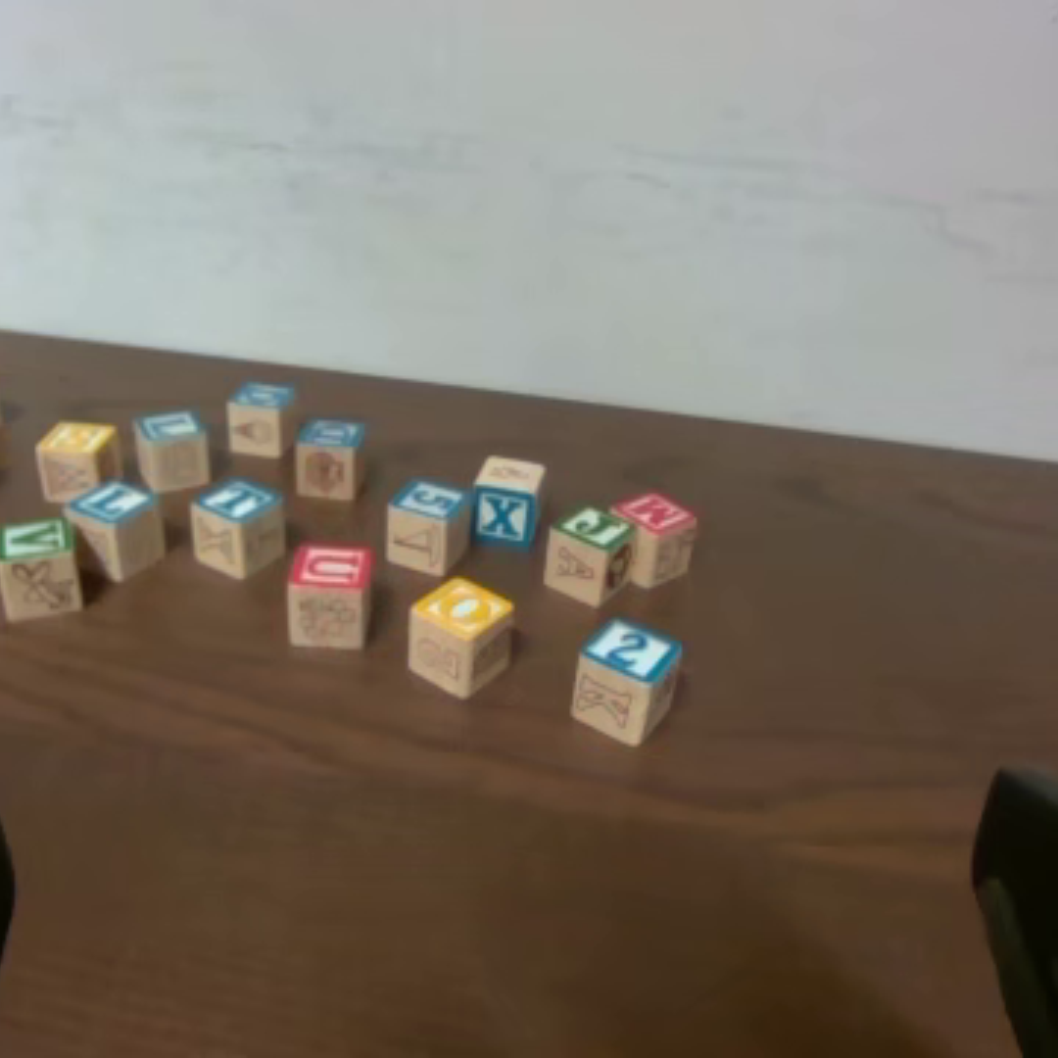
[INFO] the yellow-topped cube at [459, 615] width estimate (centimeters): 3.9
